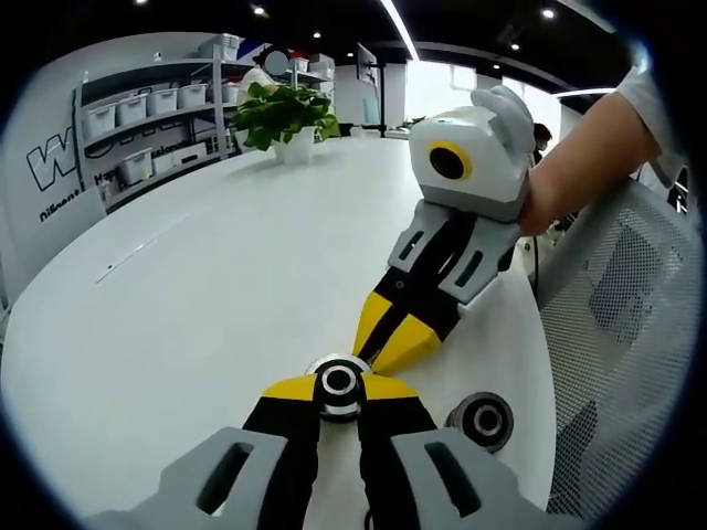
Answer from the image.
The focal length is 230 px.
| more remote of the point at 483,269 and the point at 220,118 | The point at 220,118. |
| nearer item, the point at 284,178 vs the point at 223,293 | The point at 223,293. |
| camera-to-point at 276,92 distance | 567 mm. |
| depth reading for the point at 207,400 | 122 mm. |
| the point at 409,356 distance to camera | 134 mm. |
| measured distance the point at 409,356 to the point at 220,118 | 2594 mm. |
